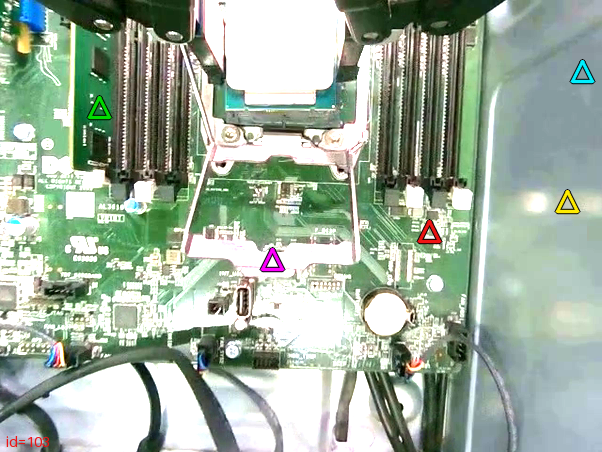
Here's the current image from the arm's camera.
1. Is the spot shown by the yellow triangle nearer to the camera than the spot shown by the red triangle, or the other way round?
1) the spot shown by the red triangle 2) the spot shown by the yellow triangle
2) the spot shown by the yellow triangle
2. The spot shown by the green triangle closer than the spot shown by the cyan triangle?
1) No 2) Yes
1) No
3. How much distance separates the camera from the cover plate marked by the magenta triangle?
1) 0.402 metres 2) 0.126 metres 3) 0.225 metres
2) 0.126 metres
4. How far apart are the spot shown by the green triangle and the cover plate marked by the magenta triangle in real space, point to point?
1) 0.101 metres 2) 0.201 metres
1) 0.101 metres
